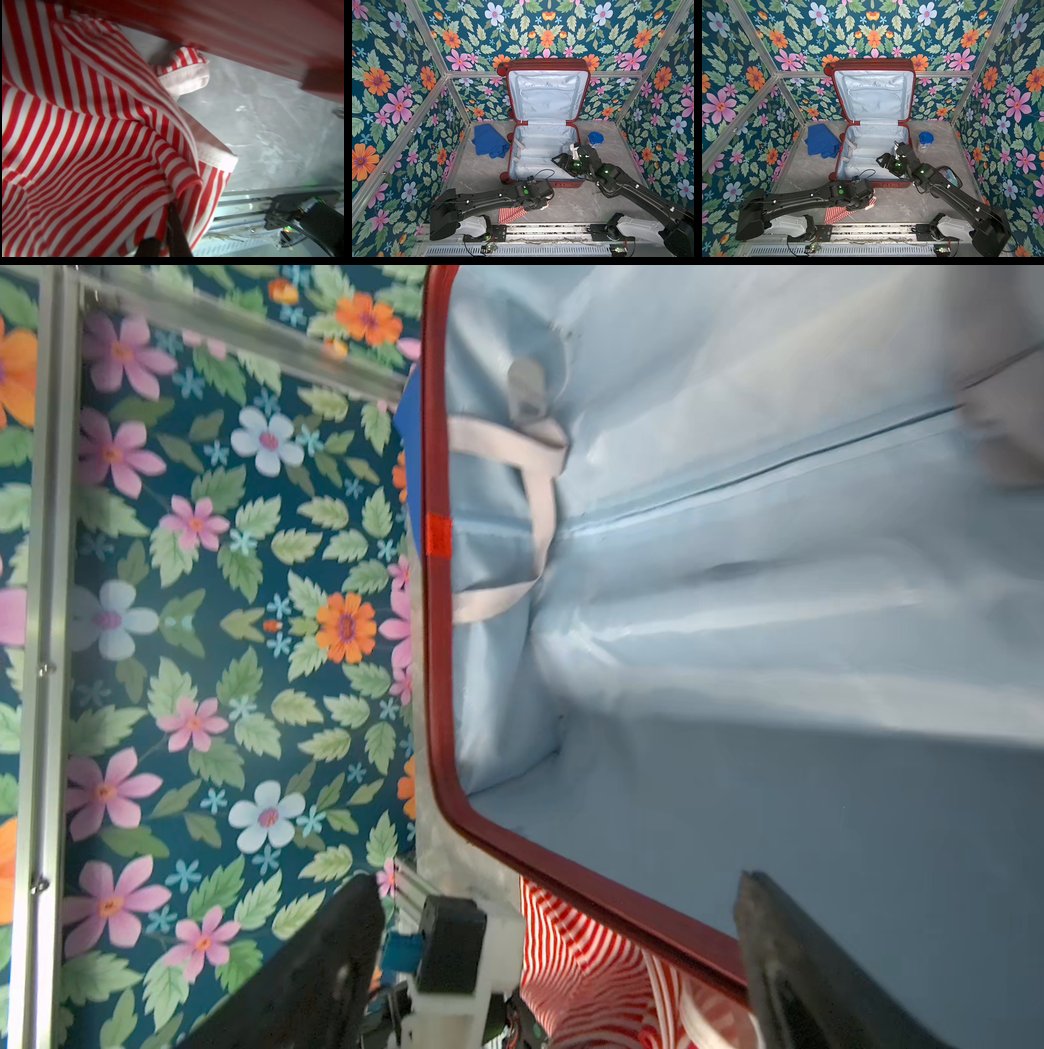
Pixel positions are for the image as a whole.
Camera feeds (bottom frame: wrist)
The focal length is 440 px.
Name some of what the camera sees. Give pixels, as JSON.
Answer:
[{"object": "striped garment", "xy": [584, 957]}]

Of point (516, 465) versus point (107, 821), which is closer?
point (516, 465)

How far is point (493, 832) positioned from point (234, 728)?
1.723ft

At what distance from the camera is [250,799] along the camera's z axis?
654 millimetres

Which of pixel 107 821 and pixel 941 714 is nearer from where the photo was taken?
pixel 941 714

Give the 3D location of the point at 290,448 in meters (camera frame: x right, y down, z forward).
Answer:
(-0.352, -0.300, 0.691)

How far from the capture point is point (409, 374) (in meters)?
0.744

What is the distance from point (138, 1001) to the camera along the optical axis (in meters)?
0.582

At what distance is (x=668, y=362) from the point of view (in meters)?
0.283

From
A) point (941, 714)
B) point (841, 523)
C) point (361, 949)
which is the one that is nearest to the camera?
point (361, 949)

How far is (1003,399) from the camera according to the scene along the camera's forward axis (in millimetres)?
167

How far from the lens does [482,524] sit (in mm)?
363

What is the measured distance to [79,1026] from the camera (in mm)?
554

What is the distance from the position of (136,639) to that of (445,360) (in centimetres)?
52.9

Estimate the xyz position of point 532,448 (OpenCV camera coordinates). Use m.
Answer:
(0.010, -0.155, 0.345)

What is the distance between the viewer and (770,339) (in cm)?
22.8

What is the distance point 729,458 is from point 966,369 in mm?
106

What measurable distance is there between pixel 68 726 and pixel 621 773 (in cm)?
63.7
